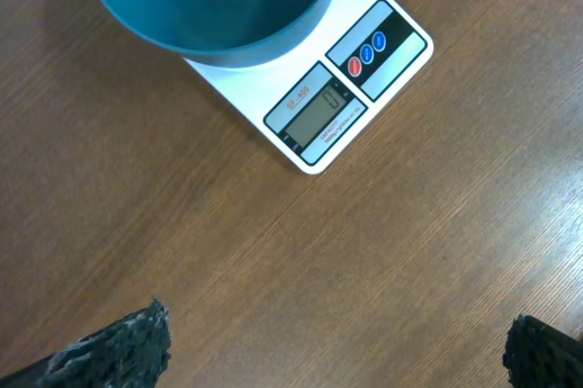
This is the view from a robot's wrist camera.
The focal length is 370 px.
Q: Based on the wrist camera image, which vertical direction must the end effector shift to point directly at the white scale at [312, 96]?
up
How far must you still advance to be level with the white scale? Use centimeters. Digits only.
23.2
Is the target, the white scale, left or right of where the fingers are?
left
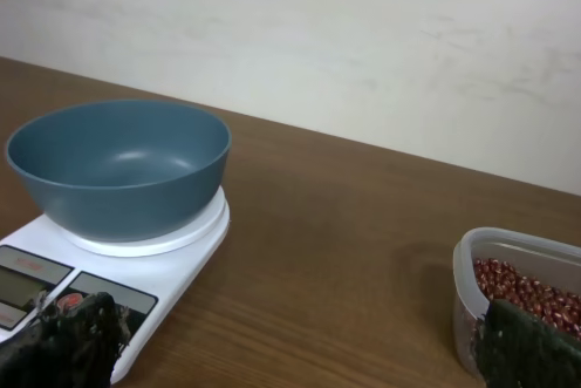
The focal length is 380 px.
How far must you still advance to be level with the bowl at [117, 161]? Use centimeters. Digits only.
27.9
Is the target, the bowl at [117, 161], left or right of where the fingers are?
left
